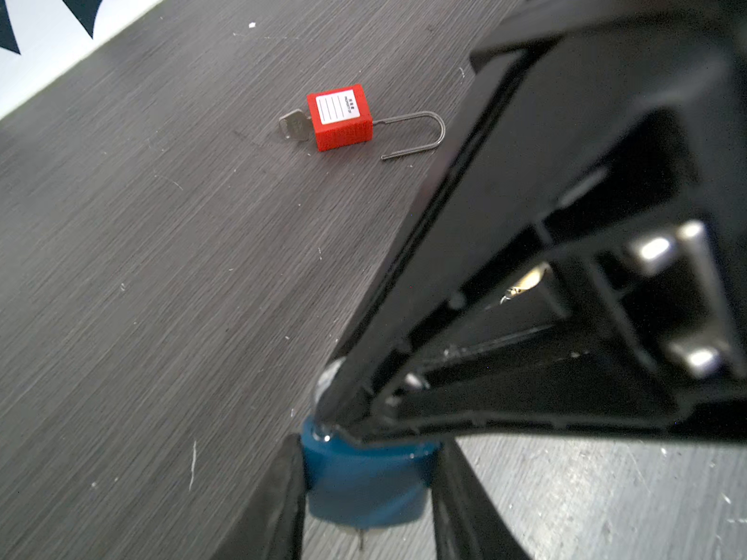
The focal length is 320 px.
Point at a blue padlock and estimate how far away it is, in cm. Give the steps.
Position in the image: (367, 482)
Endpoints: (305, 468), (425, 493)
Size in the image = sqrt((425 - 305)^2 + (493 - 468)^2) = 123 px
True size ≈ 3.4 cm
Distance from the camera = focal length * true size / size in the image = 320 * 3.4 / 123 = 8.8 cm
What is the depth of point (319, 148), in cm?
25.6
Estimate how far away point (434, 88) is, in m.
0.281
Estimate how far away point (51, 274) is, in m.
0.232
